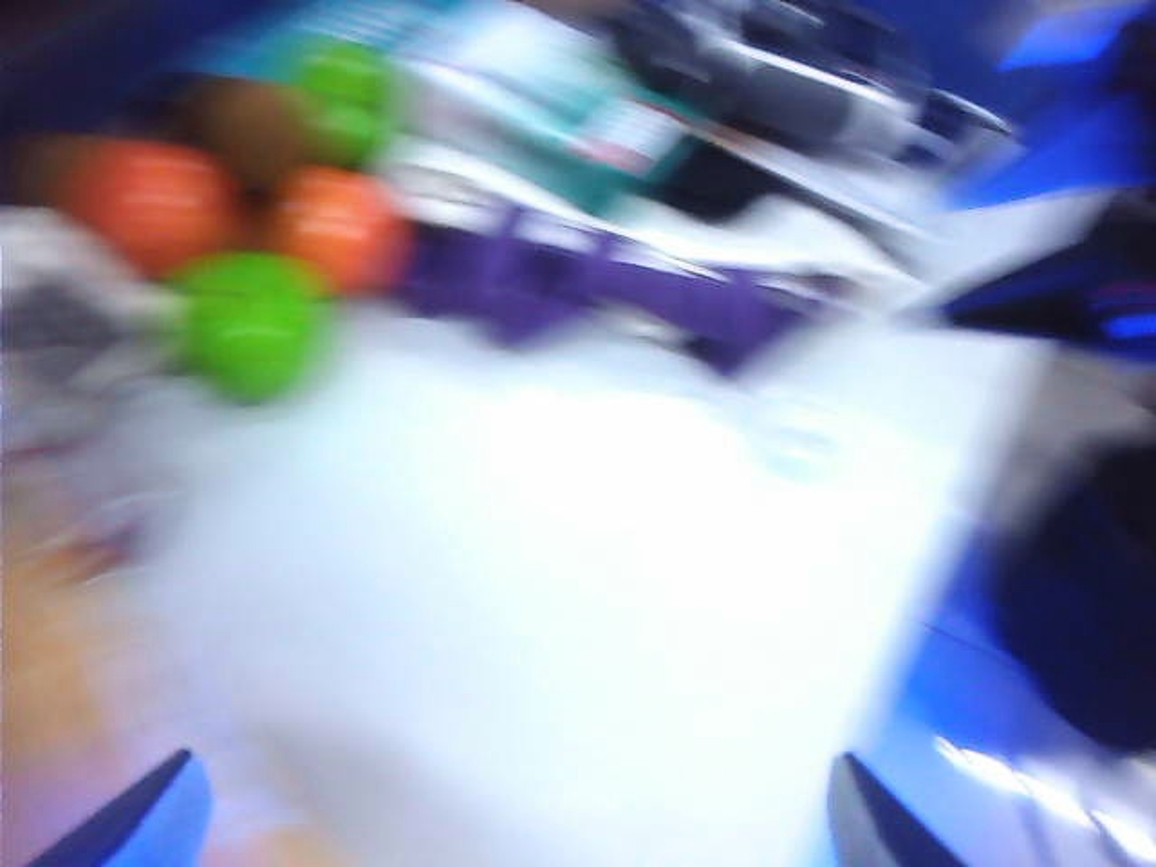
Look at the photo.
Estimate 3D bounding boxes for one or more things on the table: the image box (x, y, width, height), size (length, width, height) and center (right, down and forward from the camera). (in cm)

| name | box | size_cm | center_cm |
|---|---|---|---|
| green ball | [172, 253, 157, 150] | [7.2, 6.0, 7.0] | [-17.3, -5.2, 45.7] |
| purple plastic part | [399, 206, 443, 168] | [25.2, 5.8, 5.9] | [2.2, -7.7, 48.3] |

